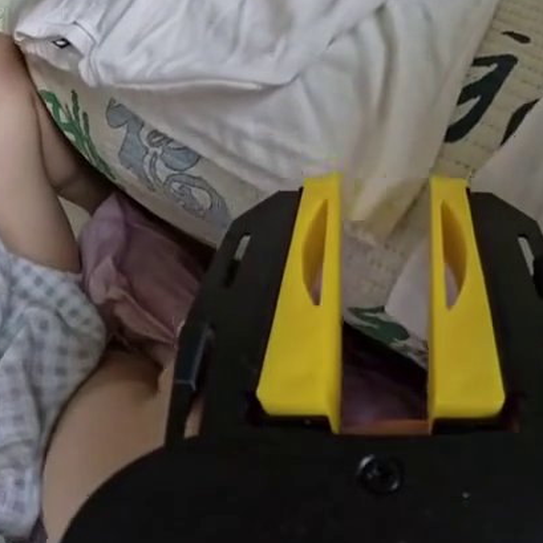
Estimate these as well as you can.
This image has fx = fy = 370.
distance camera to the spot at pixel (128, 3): 29.5cm.
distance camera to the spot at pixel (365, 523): 4.7cm.
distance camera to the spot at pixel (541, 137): 16.8cm.
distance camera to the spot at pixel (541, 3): 21.1cm.
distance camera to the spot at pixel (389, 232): 22.4cm.
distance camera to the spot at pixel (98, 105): 35.8cm.
